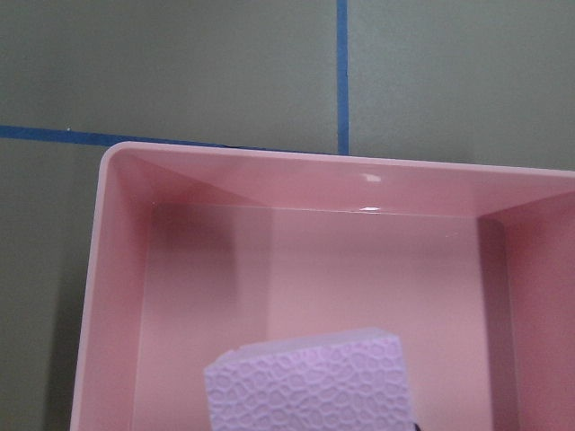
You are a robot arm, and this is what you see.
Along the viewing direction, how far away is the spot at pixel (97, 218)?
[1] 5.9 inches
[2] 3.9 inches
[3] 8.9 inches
3
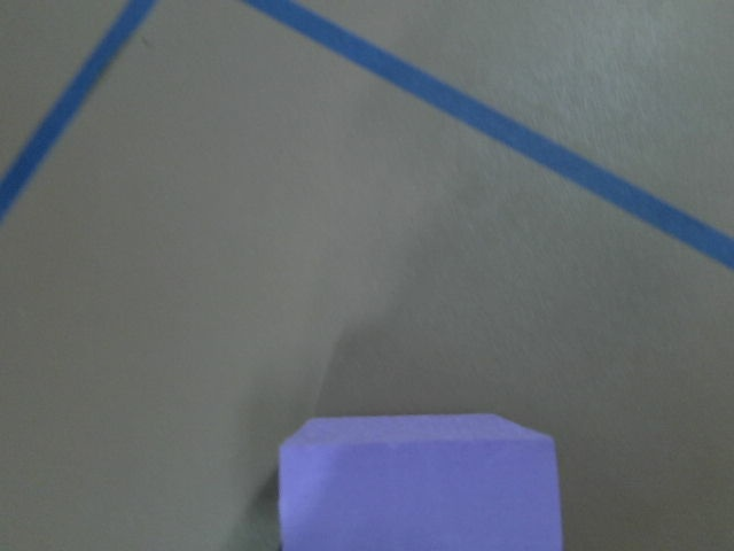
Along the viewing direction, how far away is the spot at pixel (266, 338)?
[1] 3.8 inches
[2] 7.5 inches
2
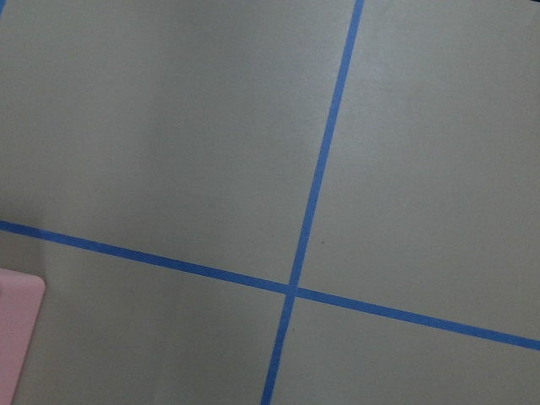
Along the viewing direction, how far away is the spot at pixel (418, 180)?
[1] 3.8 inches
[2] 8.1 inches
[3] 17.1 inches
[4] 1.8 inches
3
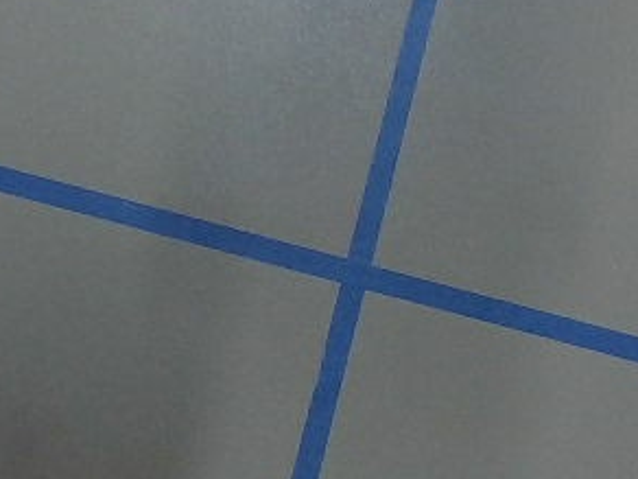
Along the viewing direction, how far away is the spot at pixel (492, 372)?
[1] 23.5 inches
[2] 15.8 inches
2
